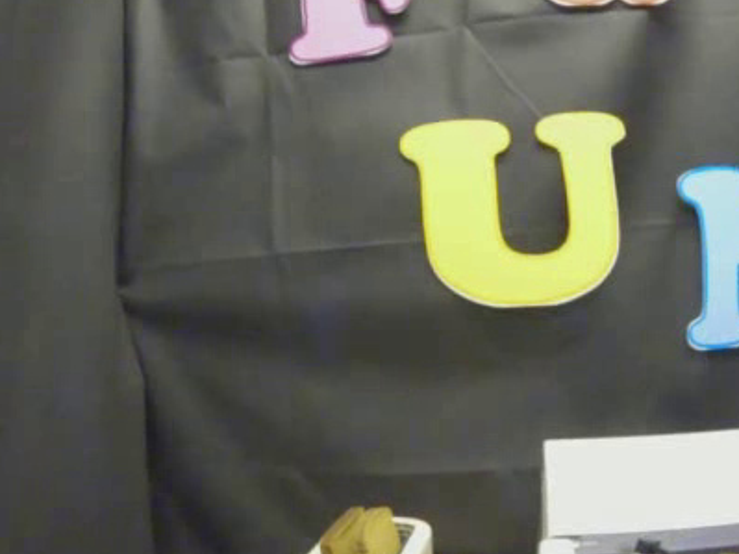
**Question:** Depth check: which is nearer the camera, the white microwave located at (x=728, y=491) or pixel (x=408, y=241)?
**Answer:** the white microwave located at (x=728, y=491)

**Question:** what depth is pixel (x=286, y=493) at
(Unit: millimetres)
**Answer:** about 937 mm

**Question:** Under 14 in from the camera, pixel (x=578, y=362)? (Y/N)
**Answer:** N

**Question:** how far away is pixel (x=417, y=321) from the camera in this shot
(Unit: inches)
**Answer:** about 35.3 in

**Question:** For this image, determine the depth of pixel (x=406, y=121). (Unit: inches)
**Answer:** about 37.0 in

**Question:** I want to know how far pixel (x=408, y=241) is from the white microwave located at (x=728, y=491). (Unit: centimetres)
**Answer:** about 60.6 cm

